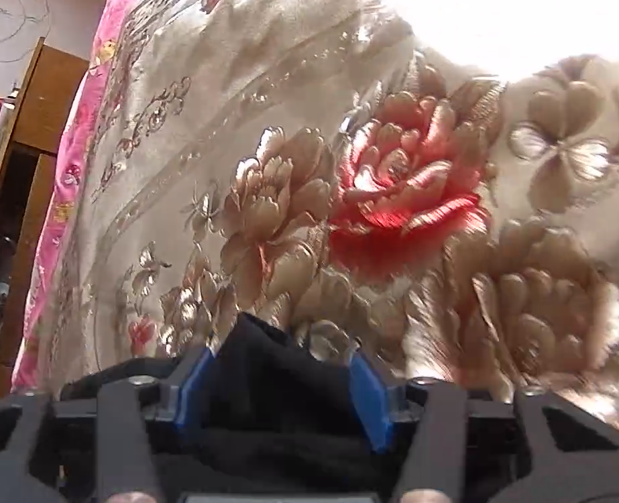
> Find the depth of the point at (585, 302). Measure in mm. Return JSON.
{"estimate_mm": 147}
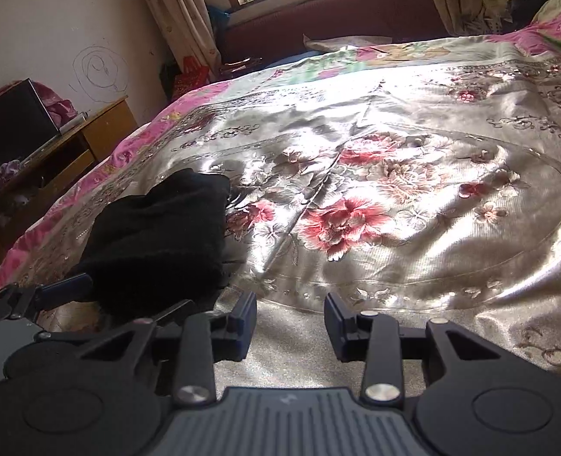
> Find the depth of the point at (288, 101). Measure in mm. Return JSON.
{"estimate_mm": 798}
